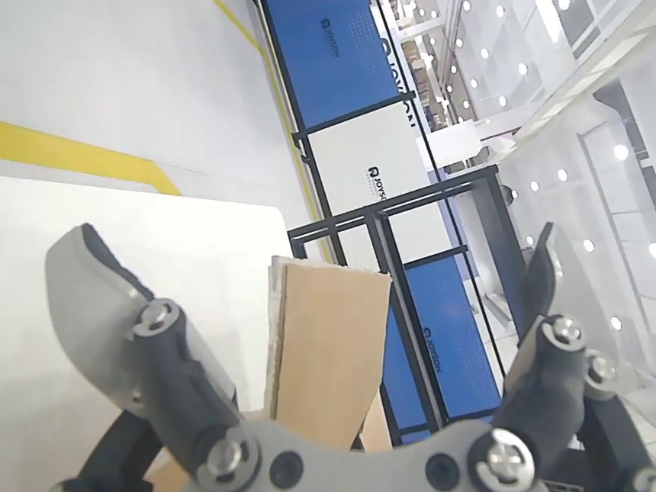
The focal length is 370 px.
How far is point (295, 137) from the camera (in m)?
3.148
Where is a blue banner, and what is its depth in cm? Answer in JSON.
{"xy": [325, 31], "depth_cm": 313.5}
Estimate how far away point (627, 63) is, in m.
4.615
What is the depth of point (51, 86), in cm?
96.8
